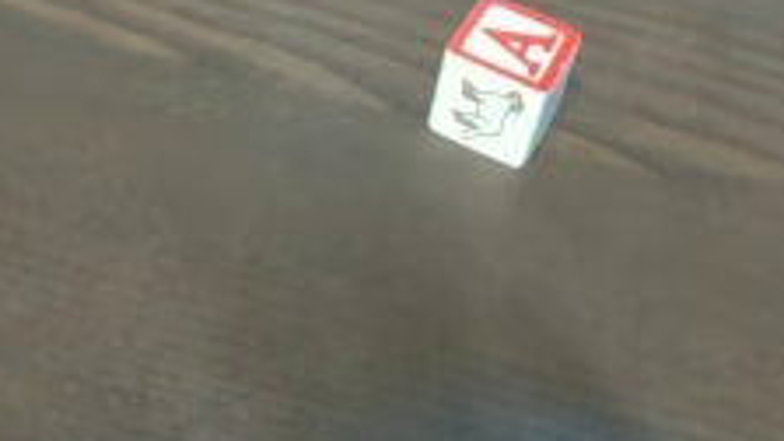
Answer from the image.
1. Am I right that the cube located at (505, 68) is wider than 10 millimetres?
yes
2. How far away does the cube located at (505, 68) sit from the point where this was shot in mm?
305 millimetres
